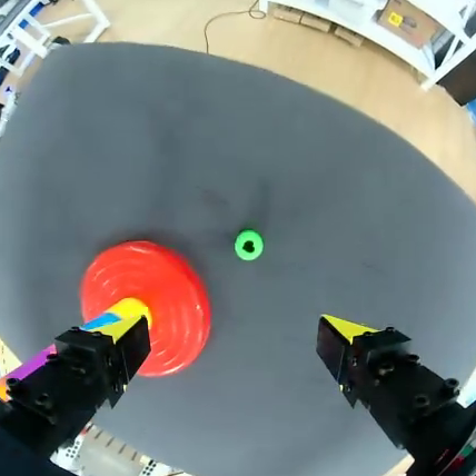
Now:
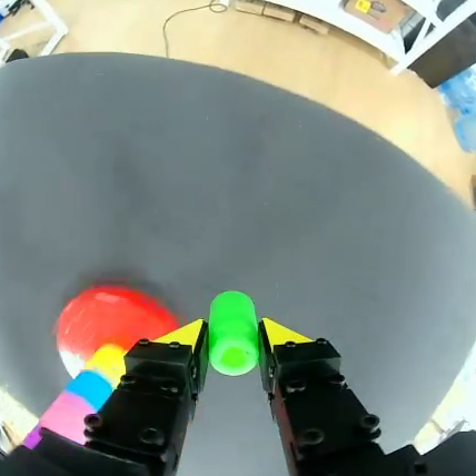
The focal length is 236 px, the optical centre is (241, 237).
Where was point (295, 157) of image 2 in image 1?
[318, 146]
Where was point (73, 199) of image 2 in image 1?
[119, 165]
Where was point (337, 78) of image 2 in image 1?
[369, 89]
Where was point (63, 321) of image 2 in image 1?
[92, 270]
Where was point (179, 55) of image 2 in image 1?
[219, 53]
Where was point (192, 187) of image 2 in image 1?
[228, 163]
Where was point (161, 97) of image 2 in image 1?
[206, 87]
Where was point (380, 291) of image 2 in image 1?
[390, 278]
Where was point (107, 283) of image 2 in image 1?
[140, 240]
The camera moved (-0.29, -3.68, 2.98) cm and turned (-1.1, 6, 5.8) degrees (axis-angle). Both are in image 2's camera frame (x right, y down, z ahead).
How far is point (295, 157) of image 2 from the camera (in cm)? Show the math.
In image 1: (318, 146)
Lens distortion: too large to triangulate
Depth: about 22.5 cm
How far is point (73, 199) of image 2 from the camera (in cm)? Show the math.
In image 1: (119, 165)
Lens distortion: too large to triangulate
Depth: about 21.4 cm
